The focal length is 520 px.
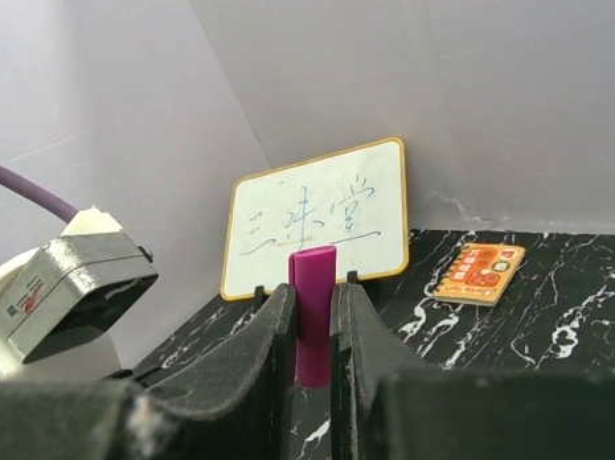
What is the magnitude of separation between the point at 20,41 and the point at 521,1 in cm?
62.7

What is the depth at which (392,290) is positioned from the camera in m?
0.671

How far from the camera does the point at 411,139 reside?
732 millimetres

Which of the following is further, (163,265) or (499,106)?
(163,265)

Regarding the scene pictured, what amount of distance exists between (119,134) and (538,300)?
62.5 centimetres

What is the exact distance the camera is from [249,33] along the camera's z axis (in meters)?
0.822

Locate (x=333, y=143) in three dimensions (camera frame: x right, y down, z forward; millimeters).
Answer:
(44, -139, 839)

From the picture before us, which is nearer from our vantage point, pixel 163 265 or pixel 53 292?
pixel 53 292

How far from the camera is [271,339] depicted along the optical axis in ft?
0.324

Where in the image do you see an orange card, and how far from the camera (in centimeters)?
(480, 272), 60.2 centimeters

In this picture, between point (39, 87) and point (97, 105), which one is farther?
point (97, 105)

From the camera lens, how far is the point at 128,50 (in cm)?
80.2

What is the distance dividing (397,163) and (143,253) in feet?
1.828

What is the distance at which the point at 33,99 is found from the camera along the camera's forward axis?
0.720m

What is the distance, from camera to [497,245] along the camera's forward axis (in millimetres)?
635

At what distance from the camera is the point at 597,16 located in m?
0.493

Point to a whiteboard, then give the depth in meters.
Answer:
(315, 217), 0.759 meters

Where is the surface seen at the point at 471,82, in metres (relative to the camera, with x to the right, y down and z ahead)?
(0.201, -0.180, 0.623)

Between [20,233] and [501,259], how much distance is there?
622 millimetres
